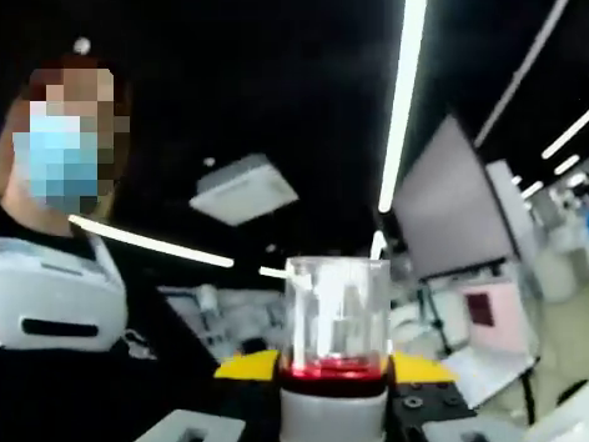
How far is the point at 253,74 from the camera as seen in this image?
6.103 feet

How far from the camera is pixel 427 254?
0.831m

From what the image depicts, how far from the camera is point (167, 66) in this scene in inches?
61.84

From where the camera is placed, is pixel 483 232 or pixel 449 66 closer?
pixel 483 232

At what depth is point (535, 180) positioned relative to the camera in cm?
347.1

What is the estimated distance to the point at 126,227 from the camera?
3.141 metres

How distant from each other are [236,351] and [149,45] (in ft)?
17.014

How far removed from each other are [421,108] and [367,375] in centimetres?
308.0

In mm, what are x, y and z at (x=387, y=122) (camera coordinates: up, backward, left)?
(1084, -2624, -980)

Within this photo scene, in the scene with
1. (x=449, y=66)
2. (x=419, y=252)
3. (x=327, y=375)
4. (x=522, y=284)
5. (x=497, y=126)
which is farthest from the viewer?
(x=497, y=126)

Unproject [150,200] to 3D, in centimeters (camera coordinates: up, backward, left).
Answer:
(25.7, -284.3, 174.3)

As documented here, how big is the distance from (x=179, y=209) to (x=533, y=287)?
4.987m

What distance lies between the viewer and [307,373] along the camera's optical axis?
0.075 m

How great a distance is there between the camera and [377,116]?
2521 millimetres

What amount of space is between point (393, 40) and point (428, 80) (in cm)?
70.8

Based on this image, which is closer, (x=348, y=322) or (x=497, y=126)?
(x=348, y=322)

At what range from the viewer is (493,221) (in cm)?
43.1

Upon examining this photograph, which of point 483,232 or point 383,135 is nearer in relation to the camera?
point 483,232

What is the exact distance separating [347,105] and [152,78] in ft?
5.764

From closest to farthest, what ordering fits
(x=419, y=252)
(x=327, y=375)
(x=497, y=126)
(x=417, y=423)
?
(x=417, y=423), (x=327, y=375), (x=419, y=252), (x=497, y=126)

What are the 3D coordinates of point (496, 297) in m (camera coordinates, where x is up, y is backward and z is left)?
(-0.214, -0.558, -0.554)

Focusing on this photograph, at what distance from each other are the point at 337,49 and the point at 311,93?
0.474 m

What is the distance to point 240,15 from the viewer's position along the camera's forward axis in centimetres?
141.2
